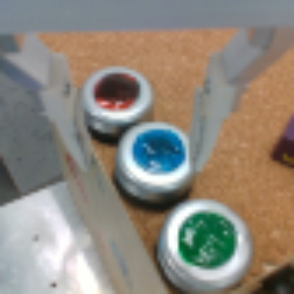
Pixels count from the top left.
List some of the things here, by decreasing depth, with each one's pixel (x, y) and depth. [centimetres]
- silver jar with blue lid: [117, 99]; 32.3 cm
- silver jar with blue lid: [152, 162]; 28.7 cm
- silver jar with green lid: [204, 246]; 25.5 cm

